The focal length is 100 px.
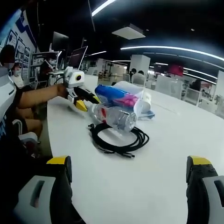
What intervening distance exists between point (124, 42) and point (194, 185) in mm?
4568

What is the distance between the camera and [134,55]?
4216 millimetres

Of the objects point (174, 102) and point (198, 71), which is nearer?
point (174, 102)

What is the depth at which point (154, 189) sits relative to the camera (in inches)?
4.57

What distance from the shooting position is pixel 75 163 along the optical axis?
16.2cm

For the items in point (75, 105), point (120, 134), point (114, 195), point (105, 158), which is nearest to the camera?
point (114, 195)

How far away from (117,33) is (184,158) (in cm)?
365.9

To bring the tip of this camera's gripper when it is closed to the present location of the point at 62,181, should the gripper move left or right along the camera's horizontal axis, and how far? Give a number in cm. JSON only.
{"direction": "left", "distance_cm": 7.3}

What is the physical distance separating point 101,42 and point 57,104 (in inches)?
182.66

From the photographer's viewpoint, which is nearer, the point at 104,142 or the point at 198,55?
the point at 104,142

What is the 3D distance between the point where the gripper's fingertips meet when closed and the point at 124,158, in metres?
0.073

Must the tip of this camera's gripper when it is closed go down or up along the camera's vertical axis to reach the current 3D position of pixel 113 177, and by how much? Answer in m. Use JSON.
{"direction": "down", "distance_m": 0.053}

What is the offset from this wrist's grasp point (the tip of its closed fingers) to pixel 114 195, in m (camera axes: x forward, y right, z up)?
(-0.014, -0.031, -0.067)

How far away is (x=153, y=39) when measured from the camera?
8.361 feet

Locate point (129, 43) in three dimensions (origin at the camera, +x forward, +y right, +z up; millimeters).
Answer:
(3487, 616, 2951)

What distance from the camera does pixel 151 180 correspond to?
13.4 cm

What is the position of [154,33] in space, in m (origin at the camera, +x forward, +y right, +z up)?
(2.168, 1.198, 2.502)

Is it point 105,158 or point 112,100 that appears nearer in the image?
point 105,158

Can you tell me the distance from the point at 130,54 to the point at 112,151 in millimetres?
5241

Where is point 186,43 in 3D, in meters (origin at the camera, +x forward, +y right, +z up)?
(1.915, 2.231, 2.248)

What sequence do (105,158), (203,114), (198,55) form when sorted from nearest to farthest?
(105,158), (203,114), (198,55)

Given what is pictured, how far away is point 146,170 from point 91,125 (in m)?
0.184

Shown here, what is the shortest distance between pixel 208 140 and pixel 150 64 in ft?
16.452

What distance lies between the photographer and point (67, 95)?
385 mm

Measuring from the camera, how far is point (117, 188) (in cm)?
12.2

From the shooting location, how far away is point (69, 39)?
1.021 meters

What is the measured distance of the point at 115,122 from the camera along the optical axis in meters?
0.252
